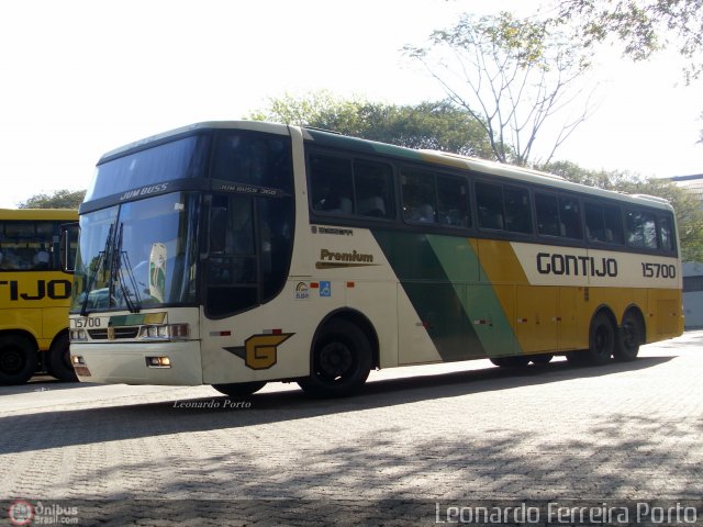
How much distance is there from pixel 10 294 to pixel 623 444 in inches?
535

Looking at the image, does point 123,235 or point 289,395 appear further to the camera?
point 289,395

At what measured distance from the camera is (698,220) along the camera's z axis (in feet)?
170

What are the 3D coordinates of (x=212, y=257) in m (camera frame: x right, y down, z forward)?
(-1.63, -0.07, 9.95)

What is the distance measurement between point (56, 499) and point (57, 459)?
5.65 ft

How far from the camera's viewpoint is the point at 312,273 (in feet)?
36.4

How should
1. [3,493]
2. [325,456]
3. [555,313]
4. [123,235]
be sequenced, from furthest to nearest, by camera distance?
[555,313]
[123,235]
[325,456]
[3,493]

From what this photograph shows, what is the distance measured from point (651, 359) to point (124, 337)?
1341 cm

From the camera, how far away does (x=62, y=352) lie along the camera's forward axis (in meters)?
17.6

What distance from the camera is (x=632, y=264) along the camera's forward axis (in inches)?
752

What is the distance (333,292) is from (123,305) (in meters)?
2.75

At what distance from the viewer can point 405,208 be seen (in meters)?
12.7

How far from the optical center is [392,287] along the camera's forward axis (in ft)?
40.4

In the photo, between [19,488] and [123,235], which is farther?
[123,235]

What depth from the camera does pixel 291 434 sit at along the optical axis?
823cm

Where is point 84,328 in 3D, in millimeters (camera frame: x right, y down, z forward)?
(-3444, 842, 10914)

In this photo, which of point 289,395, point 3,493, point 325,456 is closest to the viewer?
point 3,493

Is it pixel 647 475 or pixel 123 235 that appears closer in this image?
pixel 647 475

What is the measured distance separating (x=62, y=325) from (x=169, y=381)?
8.64 meters

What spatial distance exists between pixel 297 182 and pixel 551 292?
7.01 m

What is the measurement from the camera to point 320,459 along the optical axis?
264 inches

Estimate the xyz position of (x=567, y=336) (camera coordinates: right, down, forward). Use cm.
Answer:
(421, 142, 1652)

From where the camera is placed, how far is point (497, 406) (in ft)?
33.1
